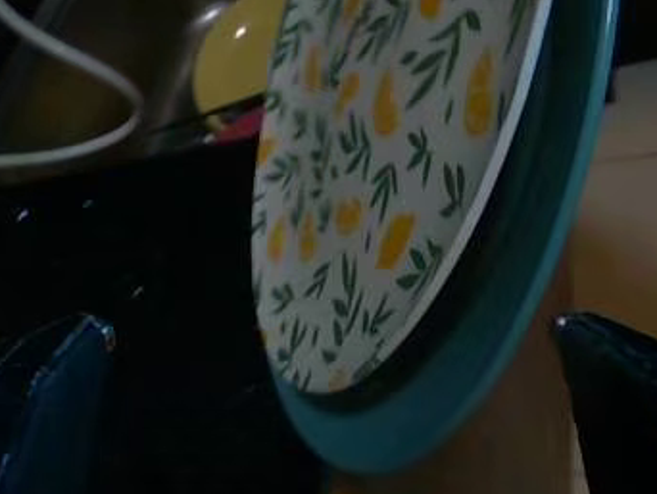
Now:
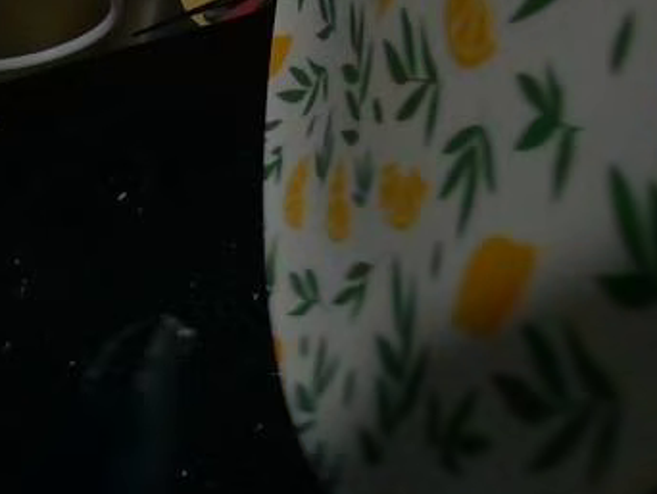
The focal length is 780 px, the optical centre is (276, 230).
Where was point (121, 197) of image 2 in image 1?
[138, 291]
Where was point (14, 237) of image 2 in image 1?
[38, 320]
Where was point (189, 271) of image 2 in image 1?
[193, 359]
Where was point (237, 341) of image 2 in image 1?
[231, 422]
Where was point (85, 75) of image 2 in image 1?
[109, 178]
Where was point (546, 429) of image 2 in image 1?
moved
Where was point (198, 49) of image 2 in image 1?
[210, 161]
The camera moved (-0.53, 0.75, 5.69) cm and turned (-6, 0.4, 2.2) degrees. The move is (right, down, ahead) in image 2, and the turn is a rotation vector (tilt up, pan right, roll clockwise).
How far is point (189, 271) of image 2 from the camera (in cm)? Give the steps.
Same point in image 1: (193, 359)
Lens distortion: small
Corrected for the turn = (193, 359) rotated by (6, -0.4, -2.2) degrees = (192, 279)
Shift in y = 279 - 271 = 8 px, too small to triangulate
Depth: about 36.4 cm
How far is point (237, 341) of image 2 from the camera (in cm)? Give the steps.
Same point in image 1: (231, 422)
Lens distortion: small
Corrected for the turn = (231, 422) rotated by (6, -0.4, -2.2) degrees = (232, 339)
Shift in x = 232 - 237 = -5 px, too small to triangulate
Depth: about 33.0 cm
